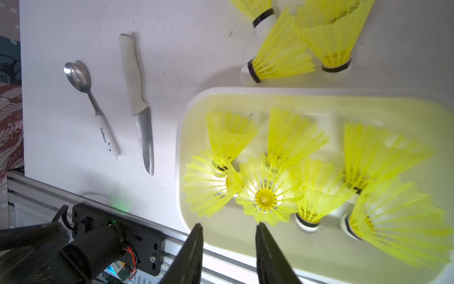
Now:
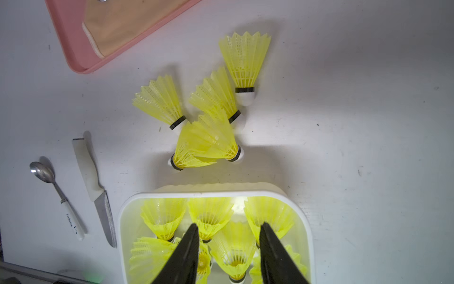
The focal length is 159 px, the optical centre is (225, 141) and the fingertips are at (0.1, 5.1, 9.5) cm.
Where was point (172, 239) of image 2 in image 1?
[233, 163]
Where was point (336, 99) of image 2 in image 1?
out of view
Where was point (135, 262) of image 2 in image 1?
[190, 180]
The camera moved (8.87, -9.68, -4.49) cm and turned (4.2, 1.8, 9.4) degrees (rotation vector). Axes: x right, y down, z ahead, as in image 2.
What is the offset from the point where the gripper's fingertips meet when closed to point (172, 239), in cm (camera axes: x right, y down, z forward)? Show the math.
Same point in image 1: (233, 163)
Lens distortion: small, but non-square pixels can throw off triangulation
Depth by eye ≈ 25.0 cm
Right of the camera ≈ -8.3 cm
Down from the camera ≈ 14.4 cm
From the fingertips = (right, down, depth) − fingertips = (-8.3, 14.4, 25.0) − (0.1, 5.1, 9.5) = (-8.4, 9.3, 15.5) cm
Between the fingers? no
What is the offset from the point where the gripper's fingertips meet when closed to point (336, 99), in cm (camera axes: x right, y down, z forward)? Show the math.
Same point in image 1: out of view, so can't triangulate
Depth by eye ≈ 20.7 cm
Right of the camera ≈ 14.4 cm
Down from the camera ≈ -5.1 cm
From the fingertips = (right, down, depth) − fingertips = (14.4, -5.1, 20.7) − (0.1, 5.1, 9.5) = (14.3, -10.2, 11.2) cm
Between the fingers? no
